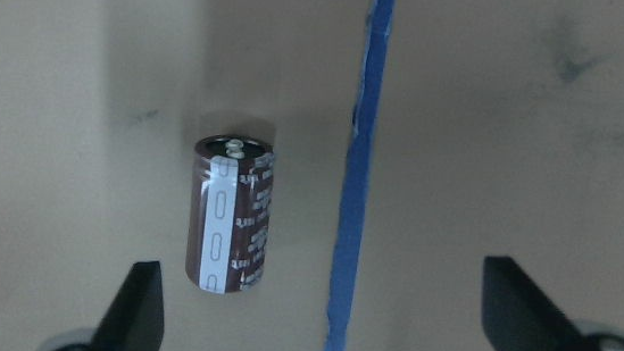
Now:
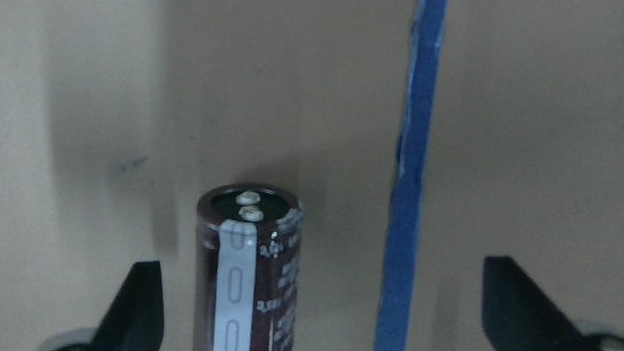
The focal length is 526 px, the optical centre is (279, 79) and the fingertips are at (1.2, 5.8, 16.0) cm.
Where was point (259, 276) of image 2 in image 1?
[239, 199]
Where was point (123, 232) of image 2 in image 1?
[136, 168]
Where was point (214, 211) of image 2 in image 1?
[207, 150]
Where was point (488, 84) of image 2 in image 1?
[425, 67]
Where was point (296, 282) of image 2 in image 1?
[268, 210]
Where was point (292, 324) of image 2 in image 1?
[264, 243]
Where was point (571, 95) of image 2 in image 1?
[490, 80]
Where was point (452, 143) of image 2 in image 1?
[396, 112]
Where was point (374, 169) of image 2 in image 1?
[334, 130]
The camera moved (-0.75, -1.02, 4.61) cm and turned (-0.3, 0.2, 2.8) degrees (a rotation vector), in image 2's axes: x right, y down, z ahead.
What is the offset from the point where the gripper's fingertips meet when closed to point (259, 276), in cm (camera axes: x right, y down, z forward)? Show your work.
Match in image 1: (239, 199)
Lens distortion: small
Without the rotation = (239, 199) rotated by (0.3, -0.2, -2.8) degrees = (243, 198)
Shift in y = 198 - 276 = -78 px
Pixels from centre = 198 - 79 = 119 px
Depth = (focal length * move down - pixels from centre * move ahead) / shift = (526 * (-1.02) - 119 * 4.61) / (-78) = (-536.52 - 548.59) / (-78) = -1085.11 / (-78) = 13.9 cm
Right of the camera = (x - centre x) * depth / focal length = (259 - 279) * 13.9 / 526 = -0.5 cm
Down from the camera = (y - centre y) * depth / focal length = (276 - 79) * 13.9 / 526 = 5.2 cm
From the fingertips = (right, down, depth) - fingertips = (-0.5, 5.2, 13.9) - (1.2, 5.8, 16.0) = (-1.7, -0.6, -2.1) cm
If I closed now, would that point be between the fingertips? yes
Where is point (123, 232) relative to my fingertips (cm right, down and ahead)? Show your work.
Match in image 1: (136, 168)
Lens distortion: small
Without the rotation = (136, 168) rotated by (0.3, -0.2, -2.8) degrees = (139, 172)
Shift in y = 172 - 232 = -60 px
Pixels from centre = 172 - 79 = 93 px
Depth = (focal length * move down - pixels from centre * move ahead) / shift = (526 * (-1.02) - 93 * 4.61) / (-60) = (-536.52 - 428.73) / (-60) = -965.25 / (-60) = 16.1 cm
Right of the camera = (x - centre x) * depth / focal length = (123 - 279) * 16.1 / 526 = -4.8 cm
Down from the camera = (y - centre y) * depth / focal length = (232 - 79) * 16.1 / 526 = 4.7 cm
From the fingertips = (right, down, depth) - fingertips = (-4.8, 4.7, 16.1) - (1.2, 5.8, 16.0) = (-6.0, -1.1, 0.1) cm
If I closed now, would that point be between the fingertips? no
